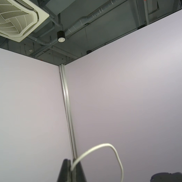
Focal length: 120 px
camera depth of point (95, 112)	30 in.
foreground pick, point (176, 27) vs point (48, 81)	Point (176, 27).
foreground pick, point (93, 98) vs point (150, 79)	Point (150, 79).
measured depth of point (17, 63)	22 in.
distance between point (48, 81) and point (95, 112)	14 in.
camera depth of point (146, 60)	25 in.
